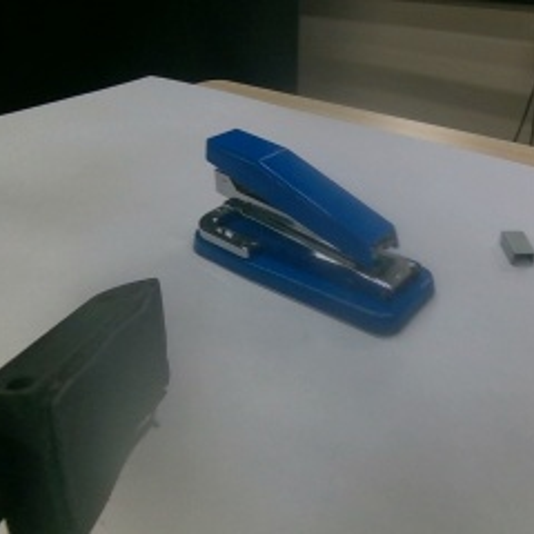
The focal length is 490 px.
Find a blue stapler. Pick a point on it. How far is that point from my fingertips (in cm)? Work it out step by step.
Where the fingertips would meet: pixel (375, 294), depth ~ 11.2 cm
Blue stapler: pixel (294, 234), depth ~ 24.4 cm
Forward = object depth - fingertip depth = 24.4 - 11.2 = 13.2 cm
Right of the fingertips ~ -3.0 cm
Down from the fingertips ~ -2.2 cm
Straight-line distance = sqrt(forward**2 + right**2 + down**2) = sqrt(13.2**2 + (-3.0)**2 + (-2.2)**2) = 13.7 cm
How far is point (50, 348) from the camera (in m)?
0.067
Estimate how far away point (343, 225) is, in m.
0.222
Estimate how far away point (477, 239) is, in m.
0.285
